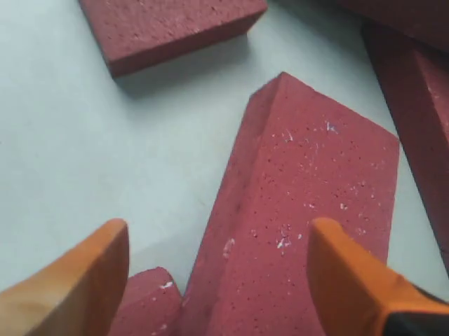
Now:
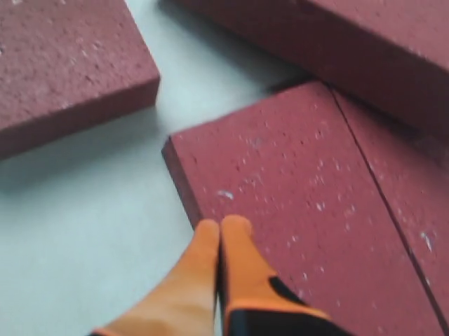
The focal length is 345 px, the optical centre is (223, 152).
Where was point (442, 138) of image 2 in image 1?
out of view
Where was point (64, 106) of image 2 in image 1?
[196, 31]
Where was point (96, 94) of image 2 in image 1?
[219, 22]
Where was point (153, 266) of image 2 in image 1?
hidden
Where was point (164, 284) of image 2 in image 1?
on the gripper
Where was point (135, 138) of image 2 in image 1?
[231, 61]
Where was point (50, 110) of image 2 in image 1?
[186, 34]
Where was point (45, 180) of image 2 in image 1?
[166, 92]
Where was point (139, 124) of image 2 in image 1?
[235, 49]
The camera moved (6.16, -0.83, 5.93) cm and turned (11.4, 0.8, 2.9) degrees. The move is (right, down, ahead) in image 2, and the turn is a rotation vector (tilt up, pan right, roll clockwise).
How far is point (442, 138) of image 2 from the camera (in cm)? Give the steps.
Same point in image 1: out of view, so can't triangulate
Depth by eye ≈ 22.3 cm
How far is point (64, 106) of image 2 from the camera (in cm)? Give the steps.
Same point in image 1: (196, 31)
Lens distortion: small
Corrected for the turn = (196, 31) rotated by (-11.4, -0.8, -2.9) degrees = (188, 105)
Shift in x = 188 − 64 = 124 px
Pixels from centre = 188 − 223 = -35 px
Depth = (focal length × move right − pixels from centre × move ahead) / shift = (345 × 6.16 − (-35) × 5.93) / 124 = (2125.2 − (-207.55)) / 124 = 2332.75 / 124 = 18.8 cm
